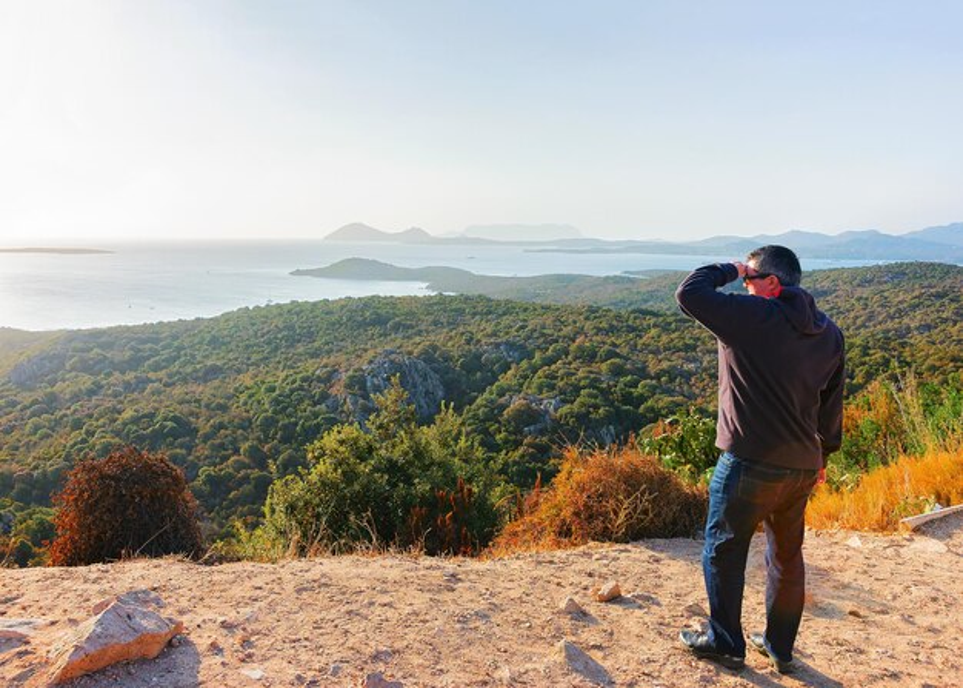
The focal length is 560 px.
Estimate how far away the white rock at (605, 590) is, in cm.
334.4
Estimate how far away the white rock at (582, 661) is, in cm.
257.3
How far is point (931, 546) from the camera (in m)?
4.08
